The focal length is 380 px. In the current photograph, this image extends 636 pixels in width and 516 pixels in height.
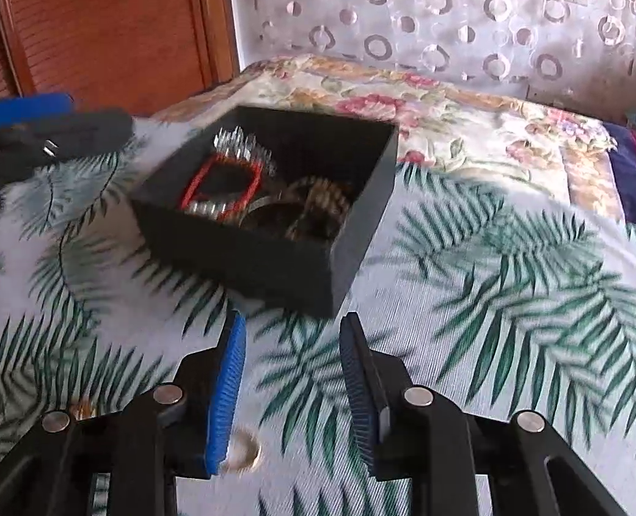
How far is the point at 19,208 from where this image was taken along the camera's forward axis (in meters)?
0.294

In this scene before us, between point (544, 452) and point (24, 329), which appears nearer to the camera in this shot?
point (544, 452)

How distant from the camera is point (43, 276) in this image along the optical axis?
0.746 ft

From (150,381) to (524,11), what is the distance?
2.042m

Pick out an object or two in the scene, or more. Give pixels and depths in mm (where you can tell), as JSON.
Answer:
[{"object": "silver hair comb", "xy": [240, 142], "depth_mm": 270}, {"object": "black open box", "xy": [269, 253], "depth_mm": 174}, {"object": "gold ring", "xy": [247, 450]}, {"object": "red cord bracelet", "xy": [226, 188]}]

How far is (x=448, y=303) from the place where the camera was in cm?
20.2

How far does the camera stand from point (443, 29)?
5.229ft

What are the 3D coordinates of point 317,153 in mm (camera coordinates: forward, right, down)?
(267, 0, -76)

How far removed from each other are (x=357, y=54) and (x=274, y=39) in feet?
1.715

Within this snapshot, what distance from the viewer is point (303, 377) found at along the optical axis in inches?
6.96

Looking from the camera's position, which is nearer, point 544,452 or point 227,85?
point 544,452

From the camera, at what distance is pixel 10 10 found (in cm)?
49.6

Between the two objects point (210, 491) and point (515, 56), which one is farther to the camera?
point (515, 56)

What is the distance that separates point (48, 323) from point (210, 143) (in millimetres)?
170

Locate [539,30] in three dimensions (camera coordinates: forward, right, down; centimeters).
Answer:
(136.7, 112.6, -108.7)

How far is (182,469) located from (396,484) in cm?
10.7

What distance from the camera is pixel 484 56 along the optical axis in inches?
63.16

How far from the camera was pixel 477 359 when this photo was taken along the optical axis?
0.578 feet
